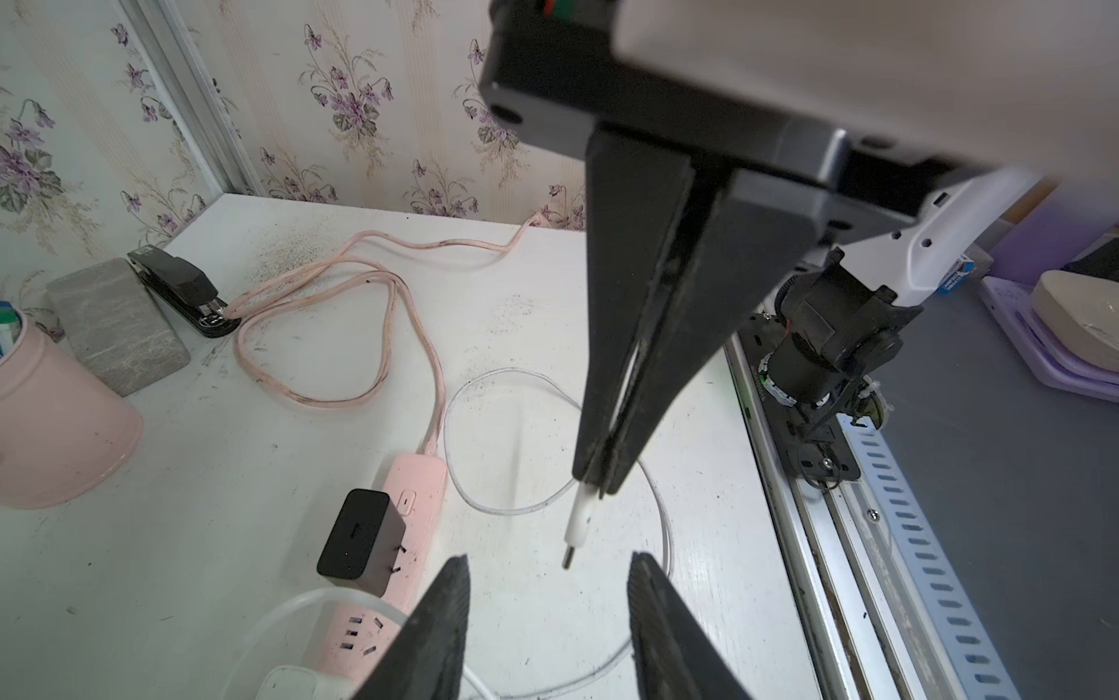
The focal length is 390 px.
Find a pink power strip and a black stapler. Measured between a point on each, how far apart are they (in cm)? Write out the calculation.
Pink power strip: pixel (418, 501), depth ≈ 30.1 cm
Black stapler: pixel (182, 292), depth ≈ 38.1 cm
Gap in the image plane ≈ 30.3 cm
Depth gap = 38.1 - 30.1 = 8.0 cm
Total distance = sqrt(gap in the image plane^2 + depth gap^2) = sqrt(30.3^2 + 8.0^2) = 31.3 cm
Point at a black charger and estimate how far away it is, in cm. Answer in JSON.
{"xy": [362, 538], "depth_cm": 23.5}
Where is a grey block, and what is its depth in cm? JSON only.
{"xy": [116, 326], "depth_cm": 37.0}
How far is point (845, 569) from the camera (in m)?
0.322
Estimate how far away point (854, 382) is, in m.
0.366
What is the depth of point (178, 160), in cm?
55.0
